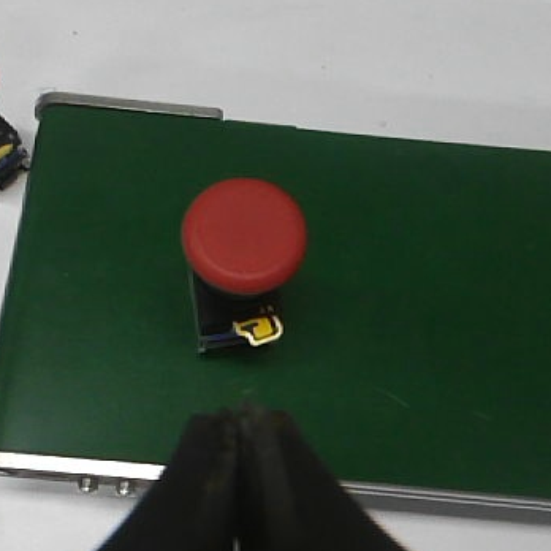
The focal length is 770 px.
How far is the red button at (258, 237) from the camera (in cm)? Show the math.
Actual size ~ 3.9 cm
Opposite edges: (182, 237), (306, 237)
Size in pixels = 306 - 182 = 124 px
Depth = focal length * actual size / size in pixels = 770 * 3.9 / 124 = 24.2 cm
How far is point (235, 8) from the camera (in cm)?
44.2
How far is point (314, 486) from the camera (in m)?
0.091
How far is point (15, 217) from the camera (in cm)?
38.8
